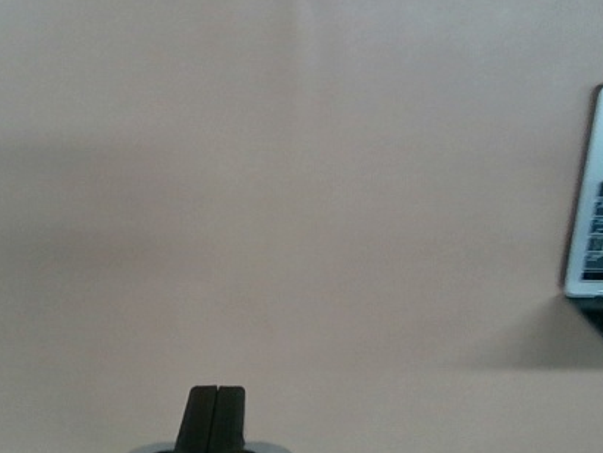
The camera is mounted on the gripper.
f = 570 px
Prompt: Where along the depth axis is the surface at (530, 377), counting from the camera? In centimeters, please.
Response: Maybe 62.4 cm.

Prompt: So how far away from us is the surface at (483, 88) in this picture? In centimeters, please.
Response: I'd estimate 52.2 cm.

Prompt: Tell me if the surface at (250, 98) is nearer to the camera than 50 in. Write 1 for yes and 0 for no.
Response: 1

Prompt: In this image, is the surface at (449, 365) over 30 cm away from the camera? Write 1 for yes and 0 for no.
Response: 1

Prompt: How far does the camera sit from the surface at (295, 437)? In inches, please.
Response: Roughly 24.6 in.

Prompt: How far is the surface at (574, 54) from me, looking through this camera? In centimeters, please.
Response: The camera is 52.0 cm from the surface at (574, 54).

